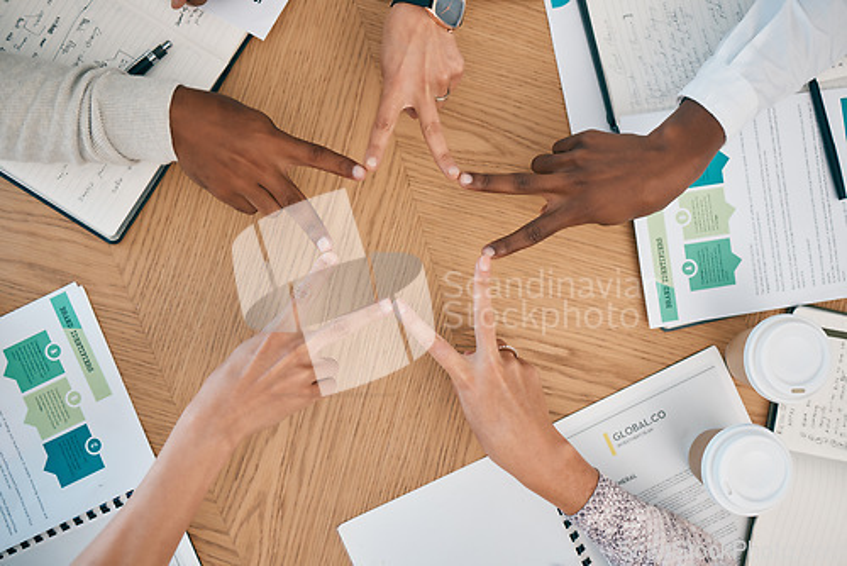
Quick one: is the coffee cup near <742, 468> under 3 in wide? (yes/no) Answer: no
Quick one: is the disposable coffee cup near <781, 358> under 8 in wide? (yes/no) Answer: yes
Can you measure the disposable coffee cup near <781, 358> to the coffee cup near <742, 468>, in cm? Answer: 10.8 cm
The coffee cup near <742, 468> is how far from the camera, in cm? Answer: 78.4 cm
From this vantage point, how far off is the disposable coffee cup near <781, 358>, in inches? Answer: 31.1 in
